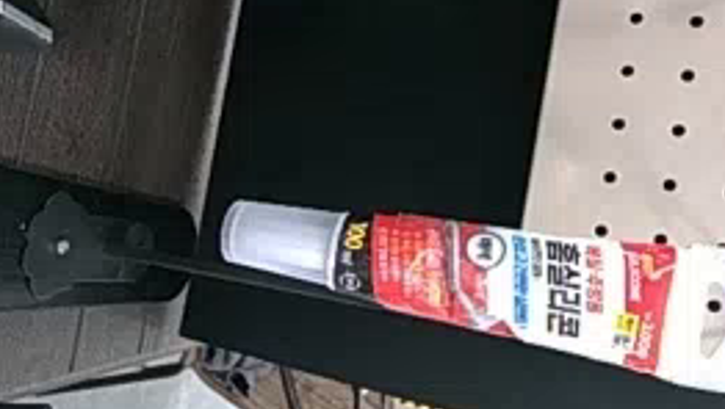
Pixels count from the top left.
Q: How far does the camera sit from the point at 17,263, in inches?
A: 12.4 in.
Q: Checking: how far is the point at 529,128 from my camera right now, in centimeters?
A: 41.6 cm.
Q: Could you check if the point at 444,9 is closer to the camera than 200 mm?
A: No.
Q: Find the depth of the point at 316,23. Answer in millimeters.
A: 485 mm.
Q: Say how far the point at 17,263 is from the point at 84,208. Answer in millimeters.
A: 57 mm.
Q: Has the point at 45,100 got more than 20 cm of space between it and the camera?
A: Yes.
